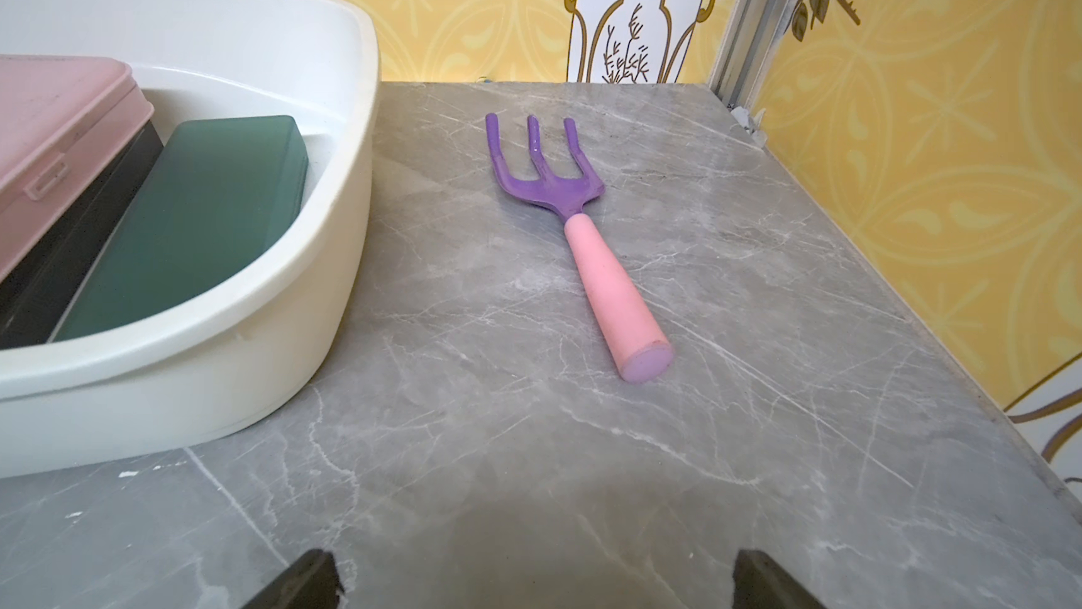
Quick check: width of the pink handle located at (638, 345)? 2.3 cm
Quick one: depth of the pink handle located at (638, 345)? 19.0 cm
